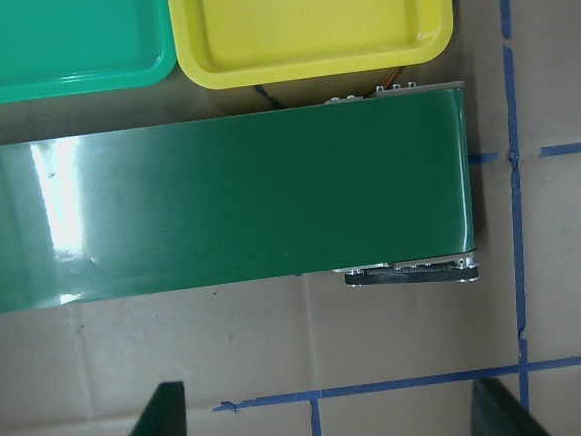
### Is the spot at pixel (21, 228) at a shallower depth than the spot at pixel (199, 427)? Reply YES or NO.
YES.

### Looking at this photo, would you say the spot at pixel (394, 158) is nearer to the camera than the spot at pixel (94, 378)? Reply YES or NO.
YES.

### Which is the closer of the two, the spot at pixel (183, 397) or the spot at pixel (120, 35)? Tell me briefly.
I'd say the spot at pixel (183, 397).

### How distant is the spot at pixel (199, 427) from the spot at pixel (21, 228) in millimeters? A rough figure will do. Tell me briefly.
That's roughly 285 millimeters.

